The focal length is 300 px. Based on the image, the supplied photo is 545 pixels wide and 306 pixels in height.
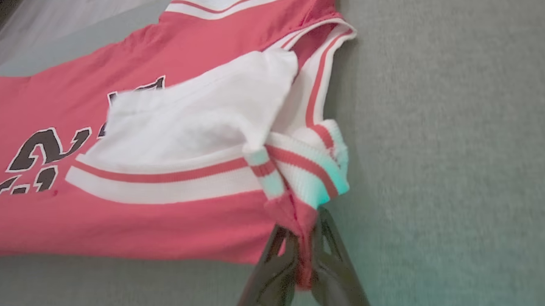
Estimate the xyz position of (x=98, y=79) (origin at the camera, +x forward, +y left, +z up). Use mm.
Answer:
(301, 159, 67)

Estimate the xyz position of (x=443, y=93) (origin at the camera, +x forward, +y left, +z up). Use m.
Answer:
(0.164, -0.095, 0.033)

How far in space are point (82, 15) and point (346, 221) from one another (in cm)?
186.9

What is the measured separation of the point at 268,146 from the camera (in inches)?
4.64

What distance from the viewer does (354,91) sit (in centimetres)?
18.6

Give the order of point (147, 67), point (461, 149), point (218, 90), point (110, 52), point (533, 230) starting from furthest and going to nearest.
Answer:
point (110, 52)
point (147, 67)
point (218, 90)
point (461, 149)
point (533, 230)

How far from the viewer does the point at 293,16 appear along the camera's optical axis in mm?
229

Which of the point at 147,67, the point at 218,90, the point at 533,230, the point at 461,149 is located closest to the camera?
the point at 533,230

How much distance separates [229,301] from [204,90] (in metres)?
0.122

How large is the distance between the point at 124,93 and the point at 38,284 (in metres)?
0.148

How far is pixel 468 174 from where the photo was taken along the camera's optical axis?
5.44 inches

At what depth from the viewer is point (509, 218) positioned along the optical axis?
0.123 metres

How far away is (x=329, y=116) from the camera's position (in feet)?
0.600

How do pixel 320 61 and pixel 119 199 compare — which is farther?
pixel 320 61

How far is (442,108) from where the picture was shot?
0.160m

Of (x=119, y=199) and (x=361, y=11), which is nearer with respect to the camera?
(x=119, y=199)

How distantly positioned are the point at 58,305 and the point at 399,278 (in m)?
0.217

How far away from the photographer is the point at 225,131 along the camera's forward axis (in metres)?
0.143

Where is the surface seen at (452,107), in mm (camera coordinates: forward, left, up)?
(158, -97, 25)

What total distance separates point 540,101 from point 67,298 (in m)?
0.302

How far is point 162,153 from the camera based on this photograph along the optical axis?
0.540 feet

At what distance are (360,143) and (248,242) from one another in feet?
0.275

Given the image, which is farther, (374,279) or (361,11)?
(361,11)
